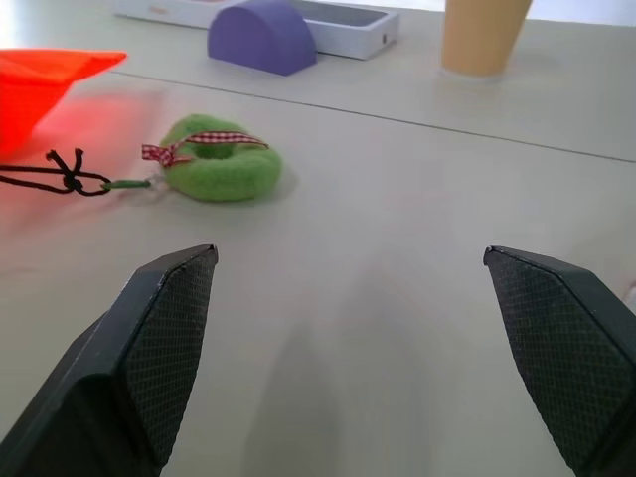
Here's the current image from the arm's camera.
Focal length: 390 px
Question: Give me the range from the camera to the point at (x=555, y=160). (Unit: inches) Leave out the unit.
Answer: 9.3

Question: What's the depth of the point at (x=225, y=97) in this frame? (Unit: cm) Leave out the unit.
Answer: 30.8

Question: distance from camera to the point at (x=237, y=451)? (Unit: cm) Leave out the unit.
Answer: 10.4

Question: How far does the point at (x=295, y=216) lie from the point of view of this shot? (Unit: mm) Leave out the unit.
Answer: 190

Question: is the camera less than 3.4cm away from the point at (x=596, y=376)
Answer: No

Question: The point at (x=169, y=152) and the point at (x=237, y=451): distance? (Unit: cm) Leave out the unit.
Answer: 14.9

